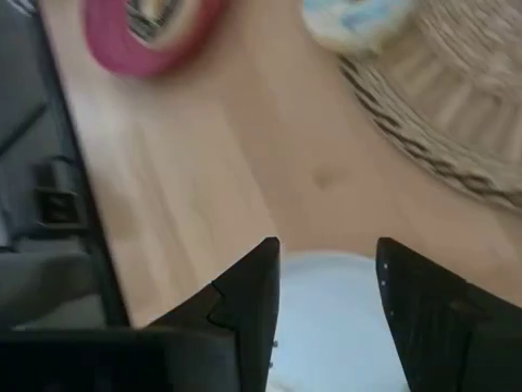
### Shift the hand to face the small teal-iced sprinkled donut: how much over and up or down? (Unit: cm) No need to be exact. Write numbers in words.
right two centimetres, up eight centimetres

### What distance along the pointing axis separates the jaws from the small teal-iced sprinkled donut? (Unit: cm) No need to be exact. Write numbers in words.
seventeen centimetres

